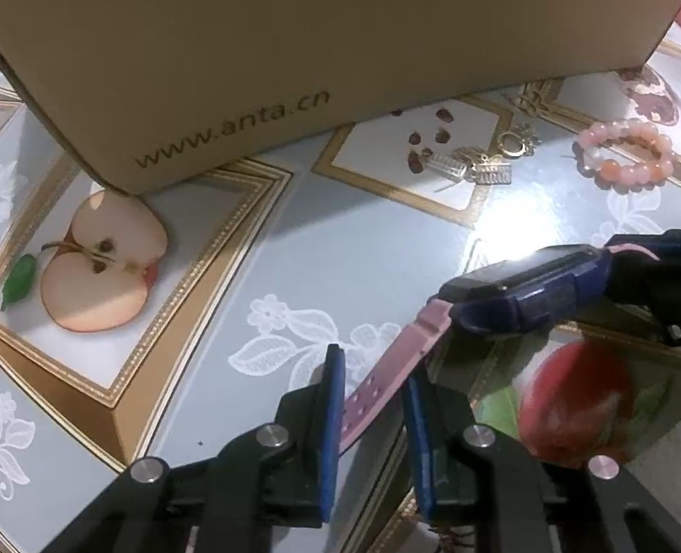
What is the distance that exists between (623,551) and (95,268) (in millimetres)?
184

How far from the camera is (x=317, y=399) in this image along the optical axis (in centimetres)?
9.2

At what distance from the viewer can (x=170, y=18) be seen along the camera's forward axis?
8.3 centimetres

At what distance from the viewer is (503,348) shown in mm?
127

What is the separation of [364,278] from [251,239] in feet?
0.14

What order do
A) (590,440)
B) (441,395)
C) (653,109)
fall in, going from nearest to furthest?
(441,395) < (590,440) < (653,109)

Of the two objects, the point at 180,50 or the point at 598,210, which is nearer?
the point at 180,50

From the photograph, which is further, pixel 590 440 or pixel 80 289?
pixel 80 289

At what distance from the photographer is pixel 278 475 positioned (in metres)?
0.07

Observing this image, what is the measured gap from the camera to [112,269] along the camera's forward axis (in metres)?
0.14

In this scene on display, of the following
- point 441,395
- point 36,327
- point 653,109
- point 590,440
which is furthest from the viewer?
point 653,109

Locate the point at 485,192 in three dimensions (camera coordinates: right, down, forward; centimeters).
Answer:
(5.5, -3.2, 14.7)

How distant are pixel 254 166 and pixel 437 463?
0.419 feet

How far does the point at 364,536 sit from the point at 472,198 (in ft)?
0.41

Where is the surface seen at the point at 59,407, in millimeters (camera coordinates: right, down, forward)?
(-111, 52, 127)

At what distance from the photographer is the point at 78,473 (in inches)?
4.64

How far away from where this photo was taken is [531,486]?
0.195ft

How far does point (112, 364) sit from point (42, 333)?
0.140 feet

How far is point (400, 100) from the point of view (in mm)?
151

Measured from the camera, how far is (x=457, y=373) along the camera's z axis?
0.412 ft

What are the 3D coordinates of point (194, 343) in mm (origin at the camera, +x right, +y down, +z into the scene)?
(-51, 23, 134)

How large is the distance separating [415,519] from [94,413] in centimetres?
11.9
